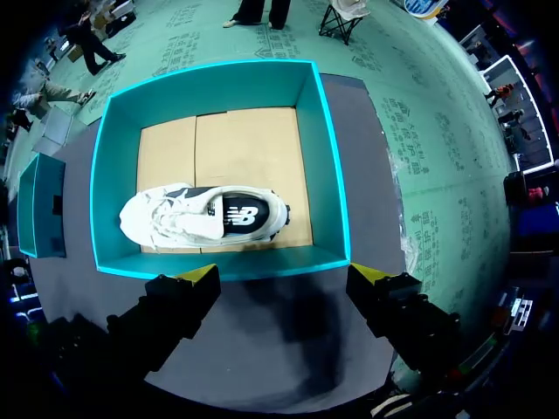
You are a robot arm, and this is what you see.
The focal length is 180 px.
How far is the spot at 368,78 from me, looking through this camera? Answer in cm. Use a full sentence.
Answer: The depth of the spot at 368,78 is 135.9 cm.
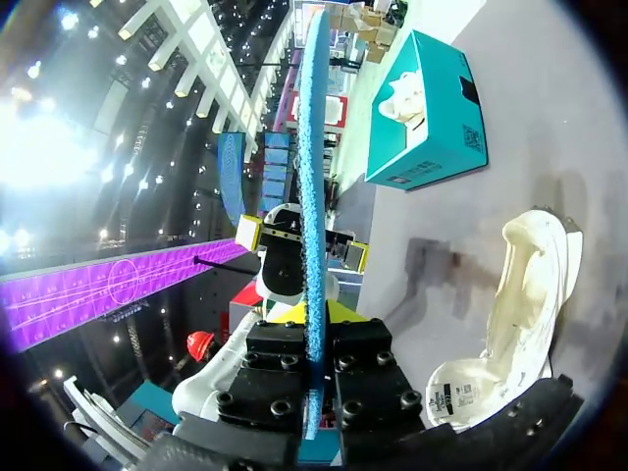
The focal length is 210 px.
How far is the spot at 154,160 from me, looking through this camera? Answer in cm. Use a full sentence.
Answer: The depth of the spot at 154,160 is 462.4 cm.
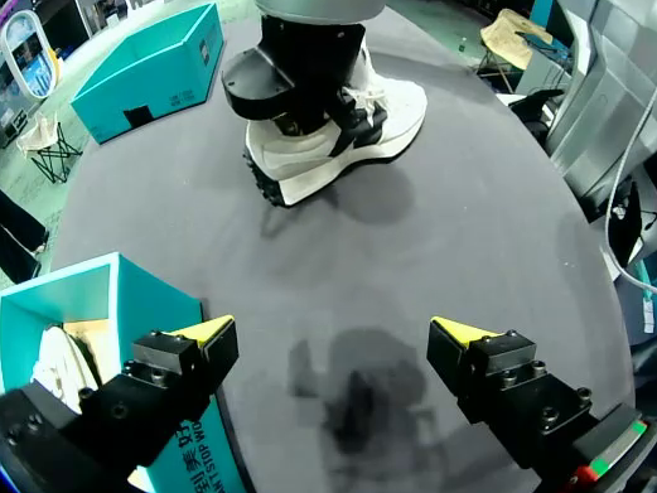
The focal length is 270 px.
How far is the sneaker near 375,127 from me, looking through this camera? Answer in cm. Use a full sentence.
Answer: The depth of the sneaker near 375,127 is 30.0 cm.
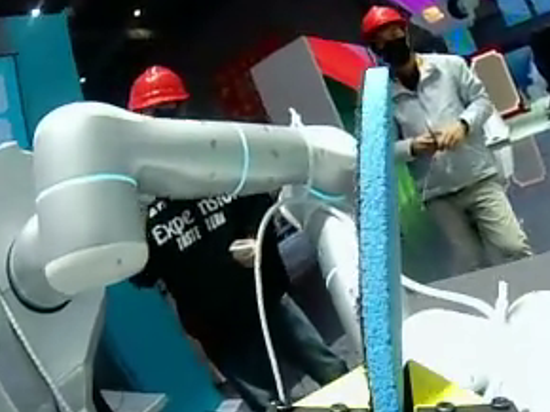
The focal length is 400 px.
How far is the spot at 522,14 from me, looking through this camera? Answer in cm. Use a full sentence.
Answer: The depth of the spot at 522,14 is 581.0 cm.
